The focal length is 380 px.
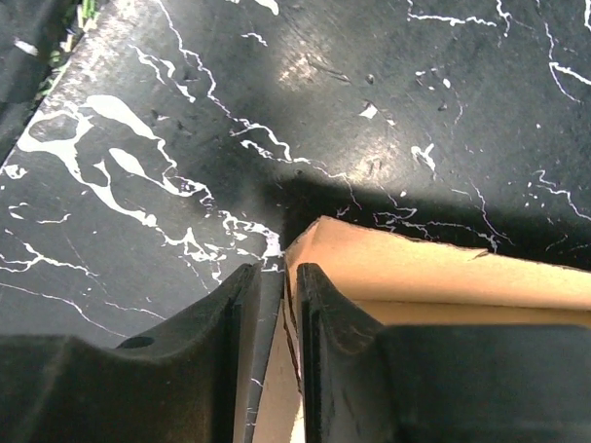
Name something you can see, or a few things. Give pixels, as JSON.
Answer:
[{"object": "thin cardboard wall", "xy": [290, 307]}]

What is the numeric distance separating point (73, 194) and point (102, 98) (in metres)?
0.042

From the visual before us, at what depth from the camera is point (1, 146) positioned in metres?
0.144

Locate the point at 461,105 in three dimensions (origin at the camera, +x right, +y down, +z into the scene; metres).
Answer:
(0.071, -0.050, 0.163)

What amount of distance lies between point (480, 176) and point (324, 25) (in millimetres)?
101

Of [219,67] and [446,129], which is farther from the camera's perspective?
[446,129]

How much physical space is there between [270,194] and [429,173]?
7.4 centimetres

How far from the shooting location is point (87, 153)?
14.9cm

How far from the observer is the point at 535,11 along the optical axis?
149 mm

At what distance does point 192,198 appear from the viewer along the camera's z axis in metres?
0.165

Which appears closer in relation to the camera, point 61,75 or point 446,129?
point 61,75

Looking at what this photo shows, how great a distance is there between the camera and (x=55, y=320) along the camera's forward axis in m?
0.184

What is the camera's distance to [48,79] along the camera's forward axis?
5.36 inches

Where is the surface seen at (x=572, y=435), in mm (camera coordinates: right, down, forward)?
(23, 17, 31)

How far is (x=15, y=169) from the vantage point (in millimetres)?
148

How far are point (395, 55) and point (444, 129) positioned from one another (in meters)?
0.040

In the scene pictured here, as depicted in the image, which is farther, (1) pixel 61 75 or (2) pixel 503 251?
(2) pixel 503 251

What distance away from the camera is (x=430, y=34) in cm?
14.7
